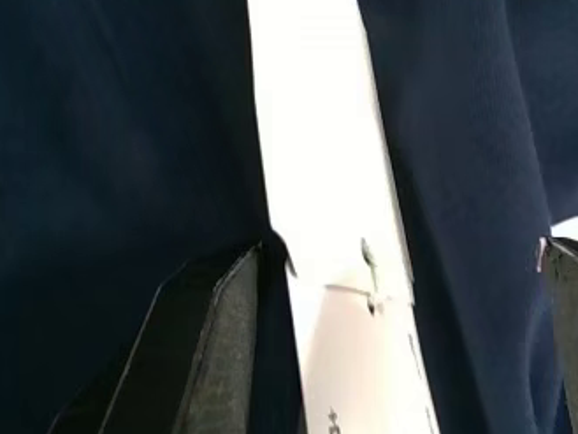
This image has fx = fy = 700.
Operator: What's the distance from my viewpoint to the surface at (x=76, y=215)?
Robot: 10.6cm.
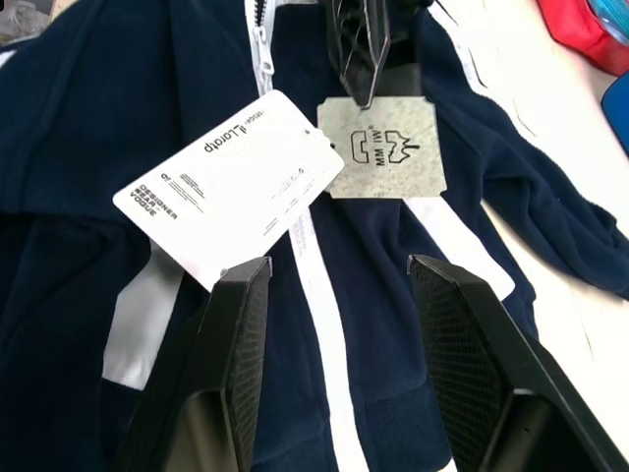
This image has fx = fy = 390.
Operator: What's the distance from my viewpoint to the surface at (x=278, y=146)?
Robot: 19.7cm.
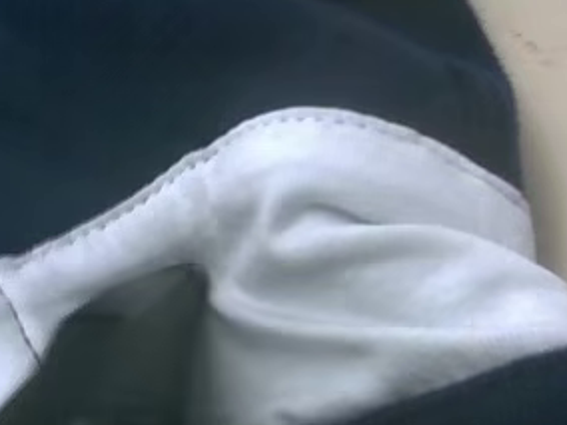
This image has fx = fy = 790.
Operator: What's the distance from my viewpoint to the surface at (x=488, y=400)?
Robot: 7.9cm.
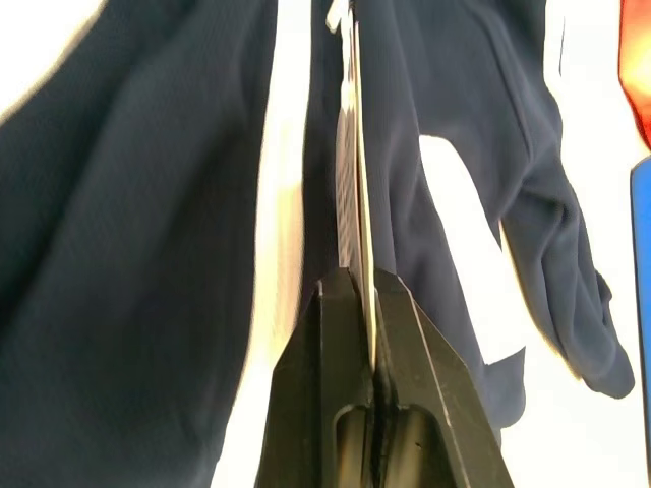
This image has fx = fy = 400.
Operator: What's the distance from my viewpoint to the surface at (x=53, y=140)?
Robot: 8.8cm.
